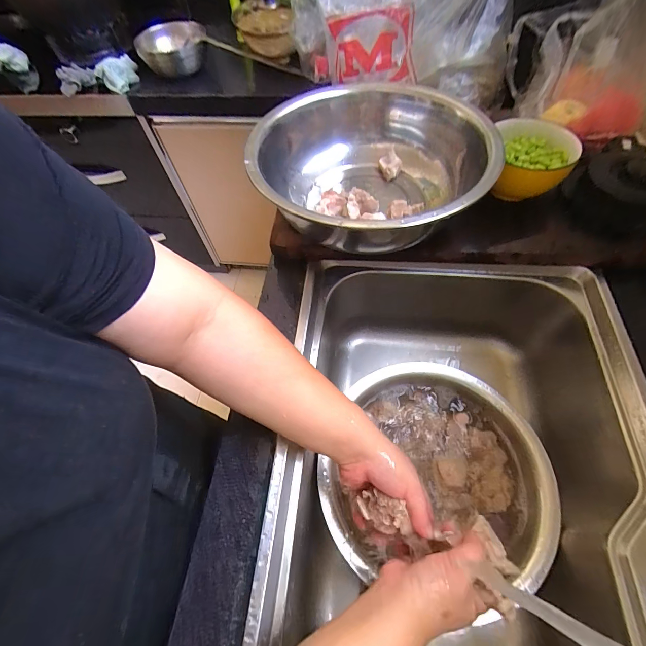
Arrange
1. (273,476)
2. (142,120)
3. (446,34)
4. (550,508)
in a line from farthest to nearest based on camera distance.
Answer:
1. (142,120)
2. (446,34)
3. (550,508)
4. (273,476)

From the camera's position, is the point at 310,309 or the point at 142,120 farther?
the point at 142,120

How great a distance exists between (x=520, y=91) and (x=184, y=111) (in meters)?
0.810

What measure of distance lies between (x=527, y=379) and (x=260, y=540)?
0.500m

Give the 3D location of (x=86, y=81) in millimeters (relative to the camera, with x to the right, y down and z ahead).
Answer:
(-641, -655, 880)

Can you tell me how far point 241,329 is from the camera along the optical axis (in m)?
0.288

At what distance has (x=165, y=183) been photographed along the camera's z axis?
1.121m

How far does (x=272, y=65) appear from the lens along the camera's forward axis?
33.81 inches

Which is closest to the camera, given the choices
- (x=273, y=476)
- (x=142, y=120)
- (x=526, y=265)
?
(x=273, y=476)

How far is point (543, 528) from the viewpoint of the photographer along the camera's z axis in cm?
39.8

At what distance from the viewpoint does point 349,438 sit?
31.6 centimetres

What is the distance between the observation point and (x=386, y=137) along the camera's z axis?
548 mm

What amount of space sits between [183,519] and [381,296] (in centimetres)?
41.4

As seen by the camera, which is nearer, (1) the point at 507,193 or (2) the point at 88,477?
(2) the point at 88,477

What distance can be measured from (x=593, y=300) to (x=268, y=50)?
913 millimetres

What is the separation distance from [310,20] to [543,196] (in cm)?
64.8

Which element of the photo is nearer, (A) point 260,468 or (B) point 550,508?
(A) point 260,468

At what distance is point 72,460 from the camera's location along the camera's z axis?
17.4cm

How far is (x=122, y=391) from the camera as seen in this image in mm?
221

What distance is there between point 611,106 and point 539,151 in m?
0.155

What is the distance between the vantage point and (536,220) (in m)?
0.493

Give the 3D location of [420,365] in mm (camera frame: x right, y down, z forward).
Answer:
(155, 67, 515)

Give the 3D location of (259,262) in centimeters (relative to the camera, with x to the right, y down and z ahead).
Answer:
(-27.6, -26.3, 141.9)
